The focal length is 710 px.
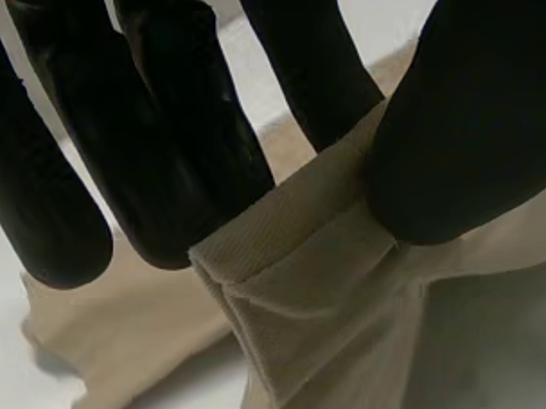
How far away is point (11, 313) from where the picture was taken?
22.71 inches

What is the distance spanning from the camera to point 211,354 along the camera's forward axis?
1.411ft

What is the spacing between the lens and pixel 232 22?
1001 mm

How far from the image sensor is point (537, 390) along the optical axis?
0.32 m

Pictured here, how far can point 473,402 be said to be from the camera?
33.0 cm

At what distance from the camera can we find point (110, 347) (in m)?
0.46

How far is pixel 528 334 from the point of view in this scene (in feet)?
1.15

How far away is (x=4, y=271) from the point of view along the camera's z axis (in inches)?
25.49

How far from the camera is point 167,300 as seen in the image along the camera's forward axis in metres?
0.47
